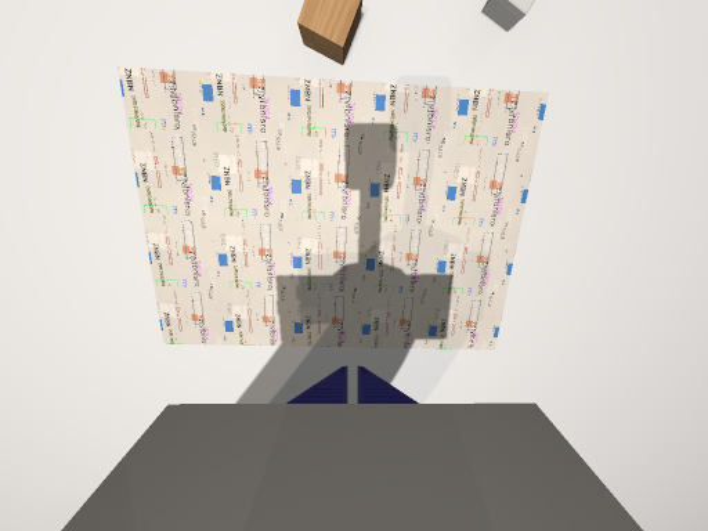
lens-to-spot at pixel column 50, row 152 distance ... 8.0 inches
the spot at pixel column 484, row 168/the block at column 329, row 26 farther from lens ... the spot at pixel column 484, row 168
the spot at pixel column 356, row 209 observed depth ... 8.8 inches
extra depth of the spot at pixel column 595, row 414 over the spot at pixel column 669, row 140 ... 2.9 inches
